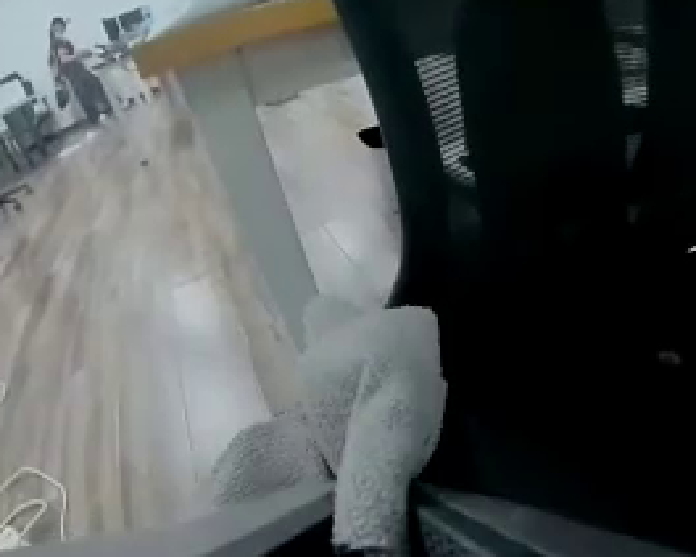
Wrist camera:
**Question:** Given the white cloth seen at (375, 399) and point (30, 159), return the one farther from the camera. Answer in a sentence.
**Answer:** I'd go with point (30, 159).

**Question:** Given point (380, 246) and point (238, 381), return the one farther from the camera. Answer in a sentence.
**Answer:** I'd go with point (380, 246).

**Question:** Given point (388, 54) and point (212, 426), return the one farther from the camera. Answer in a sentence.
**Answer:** I'd go with point (212, 426).

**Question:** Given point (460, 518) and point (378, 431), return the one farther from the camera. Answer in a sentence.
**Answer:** I'd go with point (378, 431).

